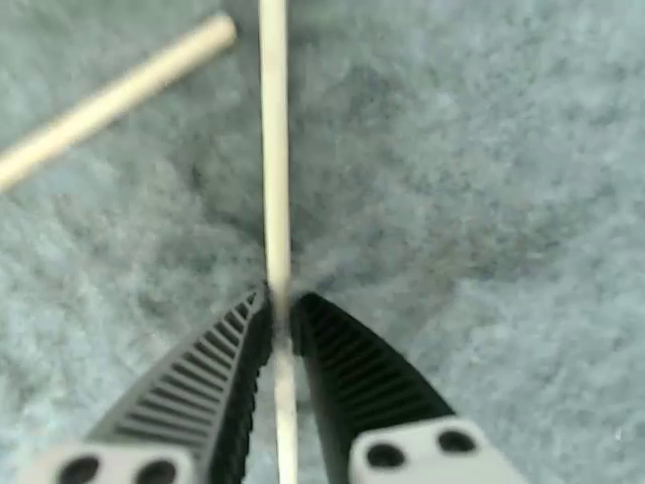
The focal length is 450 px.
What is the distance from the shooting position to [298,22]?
10.4 cm

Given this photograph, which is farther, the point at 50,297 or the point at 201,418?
the point at 50,297

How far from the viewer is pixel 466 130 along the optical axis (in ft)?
0.36

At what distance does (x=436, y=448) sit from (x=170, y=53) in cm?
9.9

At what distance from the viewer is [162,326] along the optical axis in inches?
5.04

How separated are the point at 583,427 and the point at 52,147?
0.16 meters

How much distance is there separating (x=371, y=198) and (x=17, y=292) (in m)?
0.10

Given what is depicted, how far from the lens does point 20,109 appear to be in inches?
4.37

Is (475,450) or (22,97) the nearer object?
(475,450)

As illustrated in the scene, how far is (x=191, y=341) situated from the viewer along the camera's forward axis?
10.4 cm

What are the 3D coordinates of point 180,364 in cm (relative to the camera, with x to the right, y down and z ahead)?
(-3.0, 2.5, 9.8)

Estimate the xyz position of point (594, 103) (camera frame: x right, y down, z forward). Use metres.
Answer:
(0.064, -0.033, 0.107)

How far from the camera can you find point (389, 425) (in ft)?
0.27

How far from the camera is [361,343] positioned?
0.345ft

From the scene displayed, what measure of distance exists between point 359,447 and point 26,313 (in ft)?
0.35

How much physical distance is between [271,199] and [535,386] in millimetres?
89

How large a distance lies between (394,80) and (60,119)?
0.08m

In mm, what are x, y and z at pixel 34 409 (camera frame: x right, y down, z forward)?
(-87, 50, 138)

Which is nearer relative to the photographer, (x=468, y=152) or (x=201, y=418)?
(x=201, y=418)

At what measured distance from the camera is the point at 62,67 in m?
0.11

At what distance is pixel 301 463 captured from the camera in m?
0.14
